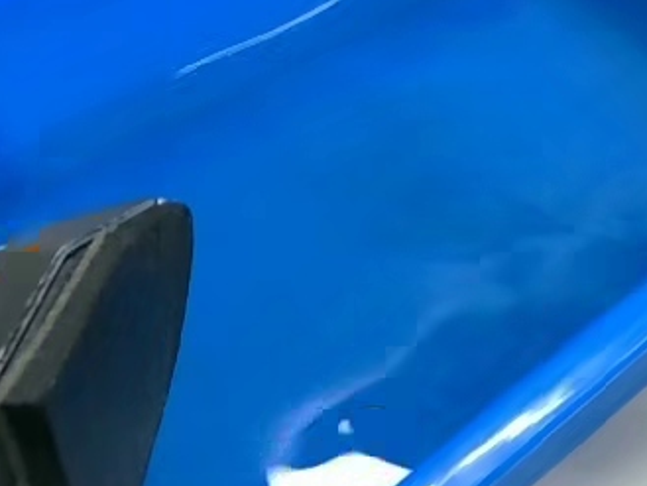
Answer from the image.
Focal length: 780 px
[request] So how far is point (179, 292) from point (626, 345)? Give it in cm.
[reply] Around 8.9cm
[request] I want to know how far point (390, 376) is from the camera. Give it in cm.
[reply] Around 21.6cm
[request] How far into the scene is point (516, 239), counting from the camera? Give it in cm.
[reply] Around 23.8cm
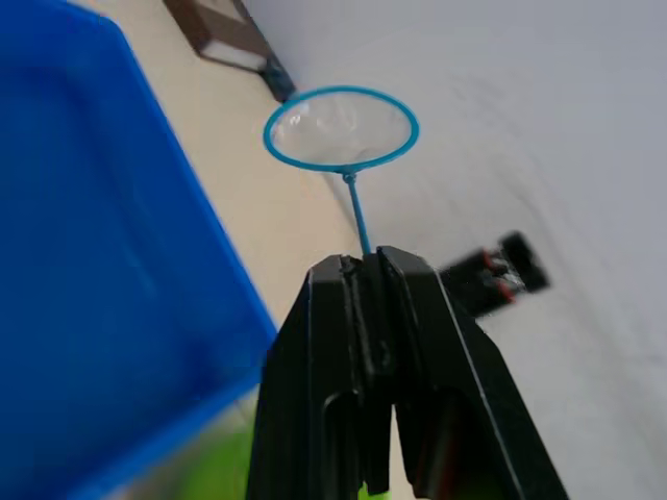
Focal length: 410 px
[request] So how far is point (198, 240) from point (602, 356)? Give it in cm.
[reply] Around 59.8cm
[request] I want to know how far point (310, 151) is from the camera. Give it in cm.
[reply] Around 19.0cm
[request] How far into the scene is point (313, 93), counting from the camera? Give it in cm.
[reply] Around 20.8cm
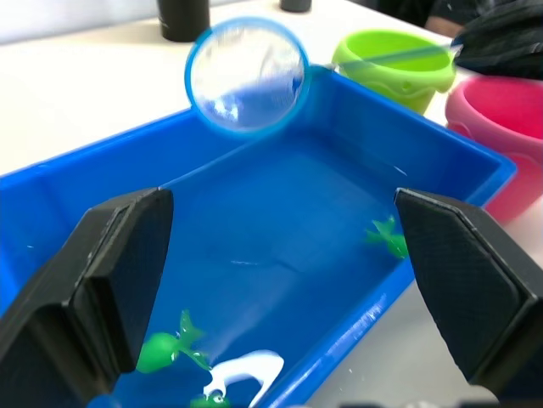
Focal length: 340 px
[request] So how far is point (534, 63) from point (325, 111)? Give it in cm.
[reply] Around 17.5cm
[request] I want to know how far point (30, 173) is from the camera. Give it in cm.
[reply] Around 19.6cm
[request] How far into the scene is point (534, 63), counting from the camera? Give it in cm.
[reply] Around 17.7cm
